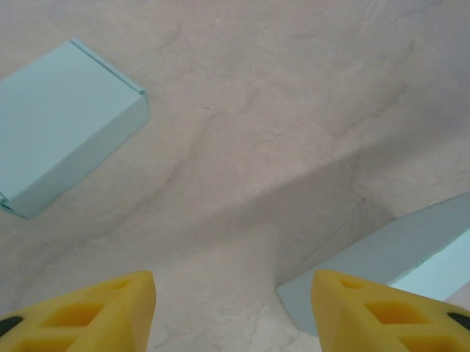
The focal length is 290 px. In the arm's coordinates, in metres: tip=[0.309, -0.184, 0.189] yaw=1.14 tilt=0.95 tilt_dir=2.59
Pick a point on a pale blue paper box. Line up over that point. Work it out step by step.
Pale blue paper box: at (70, 108)
Spot straight below the gripper: (201, 312)
Error right in the picture ≈ -0.127 m
Error up in the picture ≈ 0.164 m
Picture right, in the arm's axes = (cos(yaw), sin(yaw)) = (cos(1.14), sin(1.14)) = (0.418, 0.909)
Picture up, in the arm's axes = (-sin(yaw), cos(yaw)) = (-0.909, 0.418)
Move = error right · picture right + error up · picture up = -0.127 · (0.418, 0.909) + 0.164 · (-0.909, 0.418) = (-0.202, -0.047) m
New position = tip + move = (0.309, -0.184) + (-0.202, -0.047) = (0.107, -0.231) m
Length of the move = √((-0.202)² + (-0.047)²) = 0.207 m
Lined up already (within 0.02 m)? 0.207 ≥ 0.02, so no
